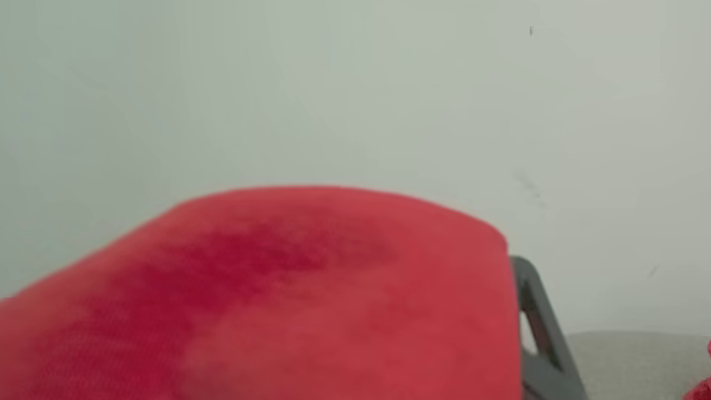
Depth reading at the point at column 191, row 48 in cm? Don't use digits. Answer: Seventy centimetres
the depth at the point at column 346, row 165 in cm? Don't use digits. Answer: Sixty-nine centimetres
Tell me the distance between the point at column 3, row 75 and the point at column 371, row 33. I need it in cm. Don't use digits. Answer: Forty-one centimetres
